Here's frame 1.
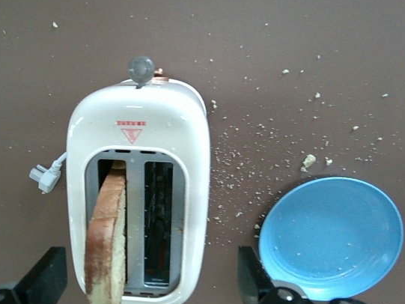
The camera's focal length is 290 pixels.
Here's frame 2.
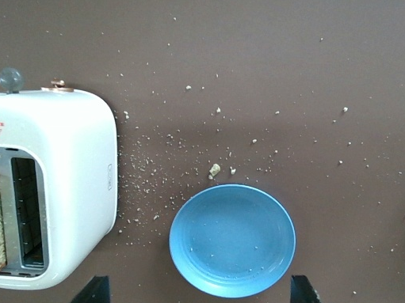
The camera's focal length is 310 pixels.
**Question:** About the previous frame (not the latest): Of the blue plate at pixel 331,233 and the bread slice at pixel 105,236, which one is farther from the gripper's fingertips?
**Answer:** blue plate

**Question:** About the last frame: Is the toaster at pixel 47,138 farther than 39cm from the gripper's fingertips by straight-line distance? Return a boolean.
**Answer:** false

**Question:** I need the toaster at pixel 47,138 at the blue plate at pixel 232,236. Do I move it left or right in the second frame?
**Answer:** right

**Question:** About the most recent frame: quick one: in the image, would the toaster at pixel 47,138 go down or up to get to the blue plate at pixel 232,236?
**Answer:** down

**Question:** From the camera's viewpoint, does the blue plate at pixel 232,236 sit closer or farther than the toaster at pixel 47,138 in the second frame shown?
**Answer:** farther

